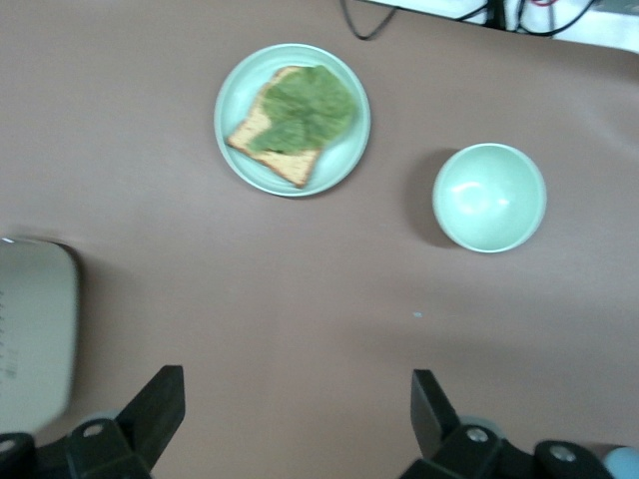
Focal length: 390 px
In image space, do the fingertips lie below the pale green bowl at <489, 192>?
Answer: Yes.
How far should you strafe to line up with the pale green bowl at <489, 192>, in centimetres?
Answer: 23.3 centimetres to the right.
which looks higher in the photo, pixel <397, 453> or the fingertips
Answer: The fingertips.
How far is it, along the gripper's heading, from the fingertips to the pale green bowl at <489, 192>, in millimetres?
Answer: About 362 millimetres.
